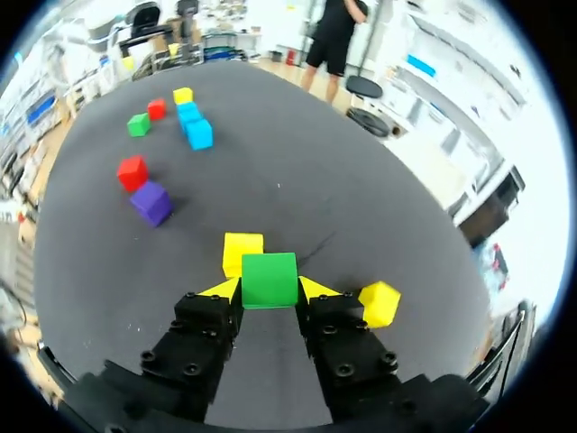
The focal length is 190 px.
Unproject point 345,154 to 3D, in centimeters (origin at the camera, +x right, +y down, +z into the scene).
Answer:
(11.3, -9.0, 28.7)

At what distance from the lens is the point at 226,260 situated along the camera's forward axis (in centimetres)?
13.4

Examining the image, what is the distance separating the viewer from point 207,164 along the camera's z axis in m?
0.228

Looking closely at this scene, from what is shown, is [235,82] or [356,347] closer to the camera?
[356,347]

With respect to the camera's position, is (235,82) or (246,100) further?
(235,82)

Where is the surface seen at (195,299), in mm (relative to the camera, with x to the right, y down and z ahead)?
(-36, 40, 73)

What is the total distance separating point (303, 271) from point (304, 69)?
4.623m

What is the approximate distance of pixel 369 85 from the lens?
99.3cm

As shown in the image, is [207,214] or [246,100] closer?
[207,214]

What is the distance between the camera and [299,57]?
346.6 centimetres

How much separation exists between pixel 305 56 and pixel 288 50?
42.8cm

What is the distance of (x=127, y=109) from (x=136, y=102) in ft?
0.123

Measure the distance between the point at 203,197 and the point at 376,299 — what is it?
20.0 cm

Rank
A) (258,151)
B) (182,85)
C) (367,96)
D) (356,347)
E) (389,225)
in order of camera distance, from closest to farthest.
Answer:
1. (356,347)
2. (389,225)
3. (258,151)
4. (182,85)
5. (367,96)

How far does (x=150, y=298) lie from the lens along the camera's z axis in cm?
12.9

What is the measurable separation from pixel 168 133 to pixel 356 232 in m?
0.312

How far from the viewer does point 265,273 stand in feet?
0.313

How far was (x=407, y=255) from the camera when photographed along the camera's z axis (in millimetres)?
195

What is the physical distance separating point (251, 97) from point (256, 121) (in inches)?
4.40

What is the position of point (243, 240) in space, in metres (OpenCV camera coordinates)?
(-0.025, 0.024, 0.145)

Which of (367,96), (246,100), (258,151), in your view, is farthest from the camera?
(367,96)

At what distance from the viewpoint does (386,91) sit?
40.33 inches

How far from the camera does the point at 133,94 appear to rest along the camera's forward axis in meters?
0.360
